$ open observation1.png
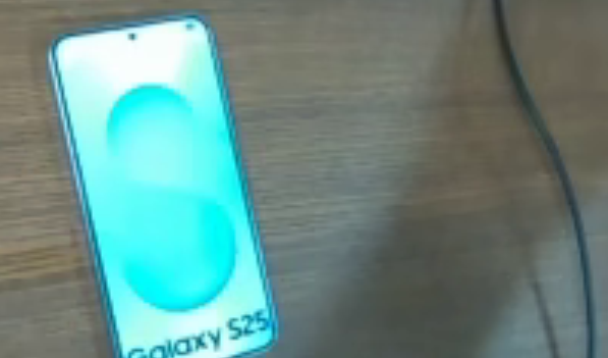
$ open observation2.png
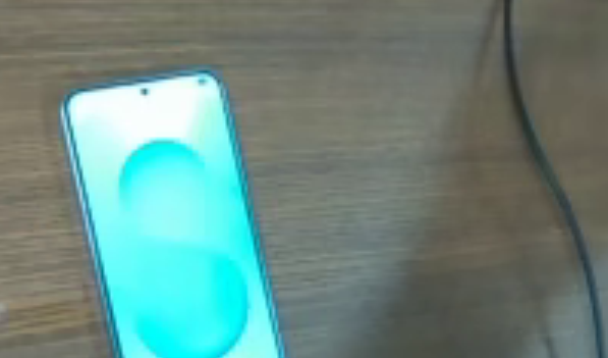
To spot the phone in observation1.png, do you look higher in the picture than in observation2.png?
yes
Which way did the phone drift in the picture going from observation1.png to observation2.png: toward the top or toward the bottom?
toward the bottom
